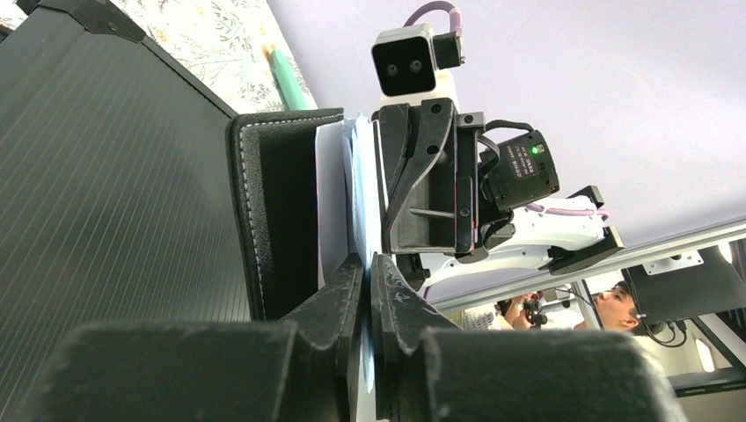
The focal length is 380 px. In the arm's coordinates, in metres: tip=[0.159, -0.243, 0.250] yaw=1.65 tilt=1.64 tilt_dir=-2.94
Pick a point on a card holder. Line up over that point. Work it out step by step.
Card holder: pixel (270, 136)
Going straight down, the gripper lands at: (139, 345)
Error right in the picture: about -0.058 m (as if seen from straight overhead; perspective puts the point's pixel right of the landing spot)
Error up in the picture: about 0.014 m
Picture right, in the arm's axes = (cos(yaw), sin(yaw)) = (cos(1.65), sin(1.65)) = (-0.079, 0.997)
Picture up, in the arm's axes = (-sin(yaw), cos(yaw)) = (-0.997, -0.079)
Move = error right * picture right + error up * picture up = -0.058 * (-0.079, 0.997) + 0.014 * (-0.997, -0.079) = (-0.009, -0.059) m
Target = tip + move = (0.159, -0.243) + (-0.009, -0.059) = (0.150, -0.302) m
Length of the move = sqrt((-0.009)^2 + (-0.059)^2) = 0.060 m
Lined up already (within 0.02 m)? 0.060 >= 0.02, so no
